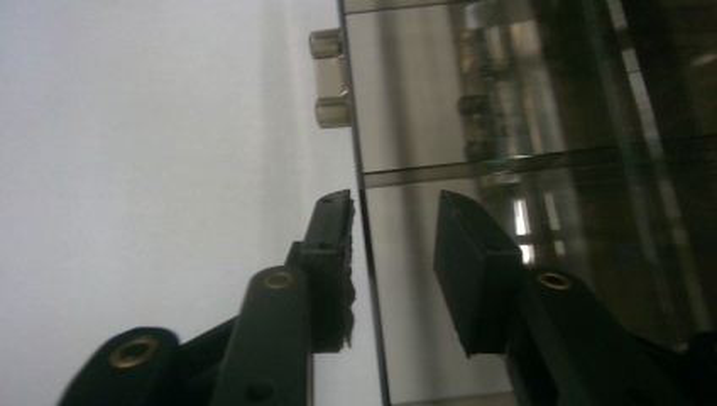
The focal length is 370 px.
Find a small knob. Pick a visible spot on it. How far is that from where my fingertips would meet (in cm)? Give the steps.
Where the fingertips would meet: pixel (386, 231), depth ≈ 11.2 cm
Small knob: pixel (332, 105), depth ≈ 11.7 cm
Ahead = object depth − fingertip depth = 11.7 − 11.2 = 0.5 cm
Right of the fingertips ≈ -1.7 cm
Down from the fingertips ≈ -4.0 cm
Straight-line distance = √(ahead² + right² + down²) = √(0.5² + (-1.7)² + (-4.0)²) = 4.4 cm
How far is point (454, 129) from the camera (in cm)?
20.6
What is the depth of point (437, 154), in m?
0.203
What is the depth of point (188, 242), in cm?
19.1
